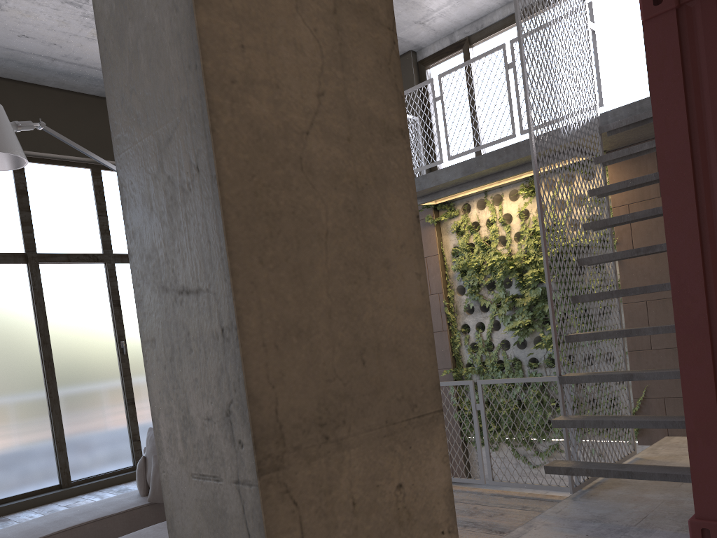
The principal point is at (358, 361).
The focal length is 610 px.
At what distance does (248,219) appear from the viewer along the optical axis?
1.03m

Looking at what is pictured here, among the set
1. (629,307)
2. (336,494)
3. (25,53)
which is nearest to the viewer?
(336,494)

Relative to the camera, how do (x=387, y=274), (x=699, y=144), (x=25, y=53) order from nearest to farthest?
(x=387, y=274), (x=699, y=144), (x=25, y=53)

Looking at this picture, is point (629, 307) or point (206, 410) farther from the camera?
point (629, 307)

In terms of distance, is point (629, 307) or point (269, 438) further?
point (629, 307)

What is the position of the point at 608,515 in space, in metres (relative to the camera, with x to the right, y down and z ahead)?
(1.69, 1.05, 4.16)

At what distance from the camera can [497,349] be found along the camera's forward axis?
7737mm

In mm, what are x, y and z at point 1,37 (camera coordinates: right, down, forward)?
(-3773, -3419, 6481)

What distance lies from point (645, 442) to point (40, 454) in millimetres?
7023

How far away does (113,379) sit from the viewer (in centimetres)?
827

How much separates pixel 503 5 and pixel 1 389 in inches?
292

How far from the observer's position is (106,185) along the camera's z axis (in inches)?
329

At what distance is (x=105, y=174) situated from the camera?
836 cm

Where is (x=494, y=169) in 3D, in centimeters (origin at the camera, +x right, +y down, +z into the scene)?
(145, -204, 653)

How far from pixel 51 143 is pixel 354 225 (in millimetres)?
7913

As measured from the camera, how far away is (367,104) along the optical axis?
49.9 inches

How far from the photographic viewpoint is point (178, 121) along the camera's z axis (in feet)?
3.44

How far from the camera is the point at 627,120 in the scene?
5.27 metres

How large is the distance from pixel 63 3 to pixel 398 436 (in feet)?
22.0

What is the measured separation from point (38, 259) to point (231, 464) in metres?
7.69

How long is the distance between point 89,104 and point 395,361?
27.5 ft

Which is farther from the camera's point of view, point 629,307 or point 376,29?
point 629,307

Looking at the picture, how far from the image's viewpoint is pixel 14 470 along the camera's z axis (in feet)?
24.1
